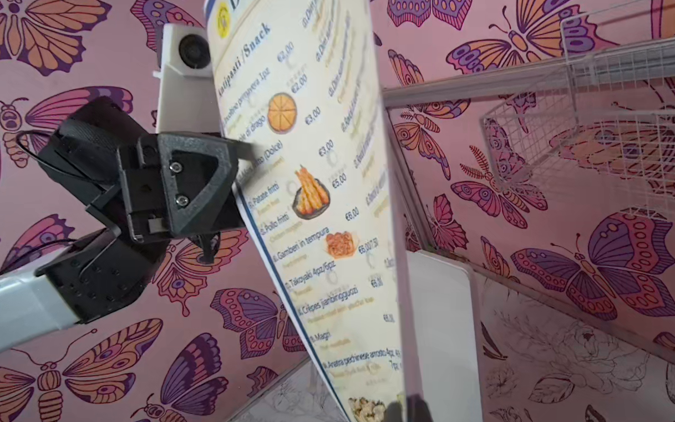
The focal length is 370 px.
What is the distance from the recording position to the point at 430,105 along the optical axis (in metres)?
0.73

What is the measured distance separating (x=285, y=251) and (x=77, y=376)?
0.76 m

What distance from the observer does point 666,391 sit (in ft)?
1.39

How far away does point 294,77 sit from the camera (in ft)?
0.55

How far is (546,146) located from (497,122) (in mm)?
93

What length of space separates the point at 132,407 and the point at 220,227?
707mm

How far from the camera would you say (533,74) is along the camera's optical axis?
44.7 centimetres

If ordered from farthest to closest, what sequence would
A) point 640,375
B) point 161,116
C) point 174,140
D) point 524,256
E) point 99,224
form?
point 99,224 > point 524,256 > point 640,375 > point 161,116 > point 174,140

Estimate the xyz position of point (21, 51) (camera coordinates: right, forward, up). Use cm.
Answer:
(-47.9, 68.1, 23.2)

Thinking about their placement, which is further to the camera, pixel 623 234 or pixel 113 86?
pixel 113 86

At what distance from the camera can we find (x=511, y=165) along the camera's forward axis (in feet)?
2.00

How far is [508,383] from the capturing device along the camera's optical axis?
555mm

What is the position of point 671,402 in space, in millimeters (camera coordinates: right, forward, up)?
(428, 411, -231)

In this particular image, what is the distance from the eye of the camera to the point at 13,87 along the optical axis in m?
0.69

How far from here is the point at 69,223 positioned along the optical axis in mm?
738

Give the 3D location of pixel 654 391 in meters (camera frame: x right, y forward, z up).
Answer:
(0.423, 0.431, -0.226)

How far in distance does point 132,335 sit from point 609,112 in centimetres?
87.8

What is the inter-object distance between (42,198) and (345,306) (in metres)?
0.73

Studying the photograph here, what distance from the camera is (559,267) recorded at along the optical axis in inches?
24.33

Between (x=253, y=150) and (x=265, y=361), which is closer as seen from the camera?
(x=253, y=150)

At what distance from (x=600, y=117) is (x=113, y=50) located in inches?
30.64

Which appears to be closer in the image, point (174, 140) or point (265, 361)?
point (174, 140)

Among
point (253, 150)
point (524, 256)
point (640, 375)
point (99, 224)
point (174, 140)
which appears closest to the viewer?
point (253, 150)
